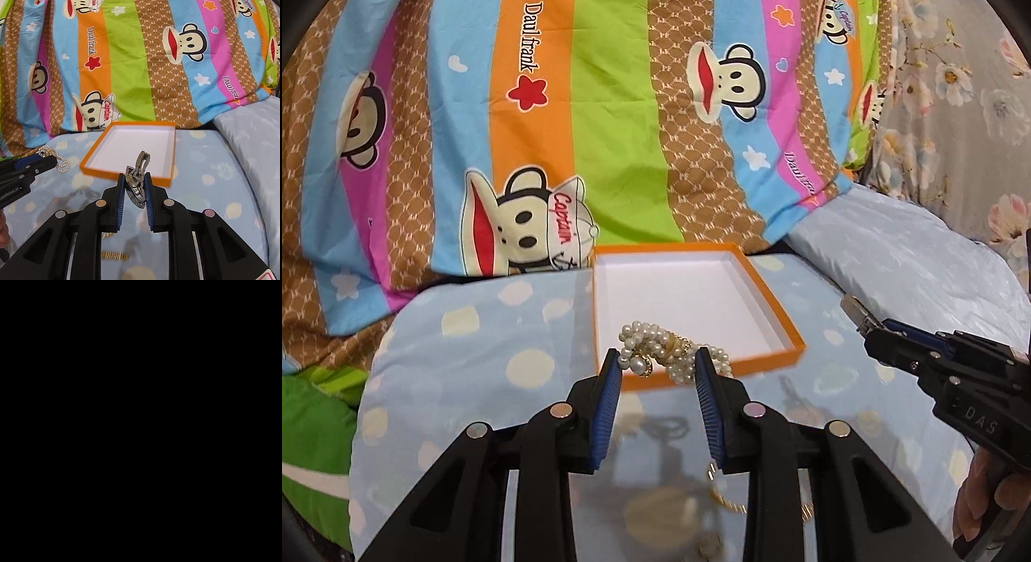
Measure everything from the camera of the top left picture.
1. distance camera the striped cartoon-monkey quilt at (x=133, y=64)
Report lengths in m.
0.454 m, roughly.
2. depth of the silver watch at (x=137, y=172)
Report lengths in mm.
120 mm from the camera.
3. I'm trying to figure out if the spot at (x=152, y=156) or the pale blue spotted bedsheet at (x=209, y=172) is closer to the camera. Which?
I'd say the pale blue spotted bedsheet at (x=209, y=172).
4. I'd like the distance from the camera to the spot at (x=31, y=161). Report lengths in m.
About 0.148 m.
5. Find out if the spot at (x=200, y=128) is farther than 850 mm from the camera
No
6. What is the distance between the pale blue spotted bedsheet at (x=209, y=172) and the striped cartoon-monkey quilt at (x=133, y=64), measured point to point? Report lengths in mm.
Somewhere around 444 mm.
